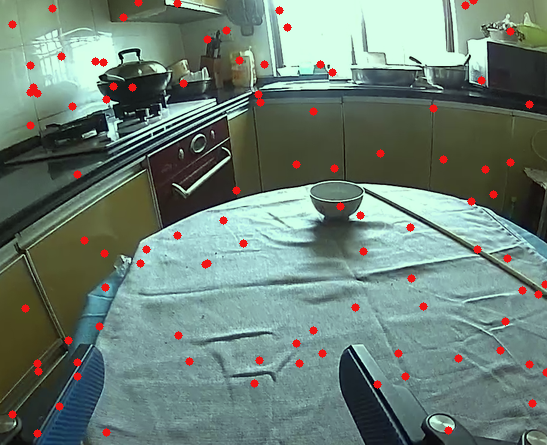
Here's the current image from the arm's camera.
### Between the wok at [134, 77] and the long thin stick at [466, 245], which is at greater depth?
wok

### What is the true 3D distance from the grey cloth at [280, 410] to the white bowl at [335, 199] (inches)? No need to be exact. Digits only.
20

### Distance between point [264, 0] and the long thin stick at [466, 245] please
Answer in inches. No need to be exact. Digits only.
78

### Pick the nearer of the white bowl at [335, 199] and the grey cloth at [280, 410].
grey cloth

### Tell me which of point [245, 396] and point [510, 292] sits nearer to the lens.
point [245, 396]

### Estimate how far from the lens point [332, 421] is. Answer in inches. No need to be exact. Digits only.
13

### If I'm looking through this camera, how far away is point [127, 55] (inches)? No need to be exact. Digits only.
50

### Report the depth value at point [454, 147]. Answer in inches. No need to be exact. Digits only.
62

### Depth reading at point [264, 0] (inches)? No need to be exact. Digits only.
78

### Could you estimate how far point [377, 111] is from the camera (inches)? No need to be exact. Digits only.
63

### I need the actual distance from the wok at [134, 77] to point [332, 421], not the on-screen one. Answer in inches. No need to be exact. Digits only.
51

